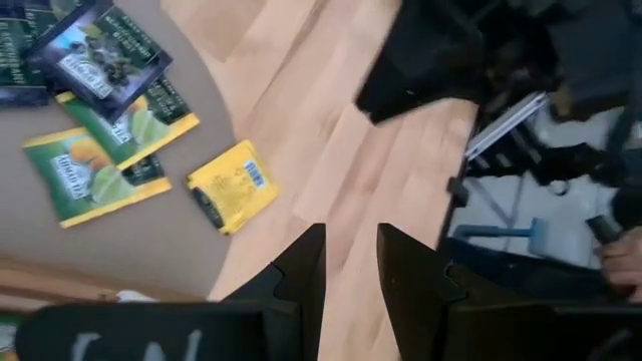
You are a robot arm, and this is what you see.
Is the yellow-green tea sachet at column 92, row 190 right of the gripper or left of it?
Answer:
Left, as far as I can tell.
What forward advance puts the fingertips level with the yellow-green tea sachet at column 92, row 190?
Answer:
12 cm forward.
